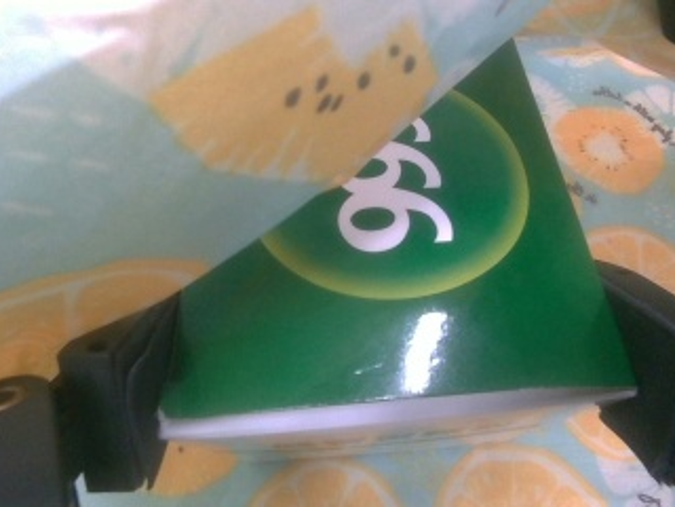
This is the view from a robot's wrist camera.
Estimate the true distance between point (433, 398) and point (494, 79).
approx. 6.3 centimeters
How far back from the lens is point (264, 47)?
approx. 6.1 centimeters
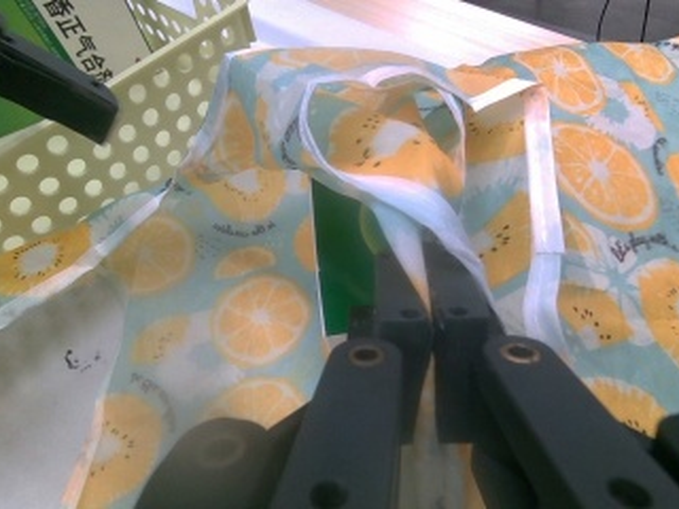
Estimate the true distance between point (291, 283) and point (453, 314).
approx. 16.9 centimeters
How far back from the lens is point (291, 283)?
approx. 24.2 centimeters
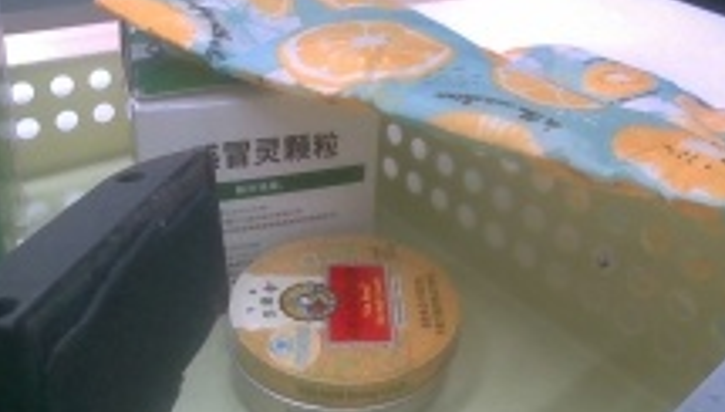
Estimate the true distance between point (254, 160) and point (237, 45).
approx. 3.8 centimeters
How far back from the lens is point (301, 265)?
approx. 24.8 centimeters
